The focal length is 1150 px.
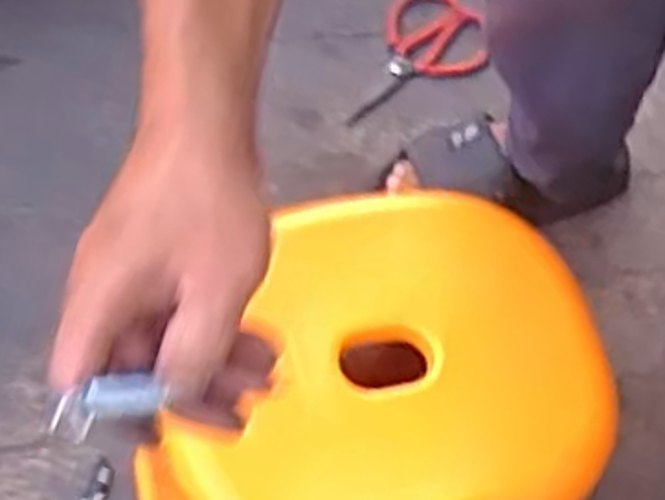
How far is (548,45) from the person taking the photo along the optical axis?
28.25 inches

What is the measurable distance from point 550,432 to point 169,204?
387 mm

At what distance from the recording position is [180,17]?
41.3cm

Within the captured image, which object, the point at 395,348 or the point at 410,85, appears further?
the point at 410,85

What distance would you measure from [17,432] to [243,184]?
1.745ft

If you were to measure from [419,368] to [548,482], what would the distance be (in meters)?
0.105

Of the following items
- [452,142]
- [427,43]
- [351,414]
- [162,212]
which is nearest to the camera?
[162,212]

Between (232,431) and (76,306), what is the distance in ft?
0.269

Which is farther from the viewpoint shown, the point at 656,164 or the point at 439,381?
the point at 656,164

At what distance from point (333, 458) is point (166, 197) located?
324mm

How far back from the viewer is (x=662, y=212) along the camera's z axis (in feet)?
3.432

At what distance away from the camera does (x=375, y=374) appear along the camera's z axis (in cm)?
71.5

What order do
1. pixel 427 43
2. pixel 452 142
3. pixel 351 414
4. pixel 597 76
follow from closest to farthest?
pixel 351 414 < pixel 597 76 < pixel 452 142 < pixel 427 43

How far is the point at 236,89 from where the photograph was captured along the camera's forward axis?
418 mm

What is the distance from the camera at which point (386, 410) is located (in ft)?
2.307

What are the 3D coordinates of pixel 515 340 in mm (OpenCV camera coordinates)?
(117, 58, 740)

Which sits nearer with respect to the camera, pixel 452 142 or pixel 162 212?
pixel 162 212

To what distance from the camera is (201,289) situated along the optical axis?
1.313 ft

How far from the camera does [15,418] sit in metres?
0.880

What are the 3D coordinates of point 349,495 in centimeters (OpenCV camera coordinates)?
(1.0, 14.6, 68.0)

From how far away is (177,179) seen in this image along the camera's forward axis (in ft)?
1.327

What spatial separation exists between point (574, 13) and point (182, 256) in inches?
14.90

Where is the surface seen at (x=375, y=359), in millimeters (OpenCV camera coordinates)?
(27, 69, 721)
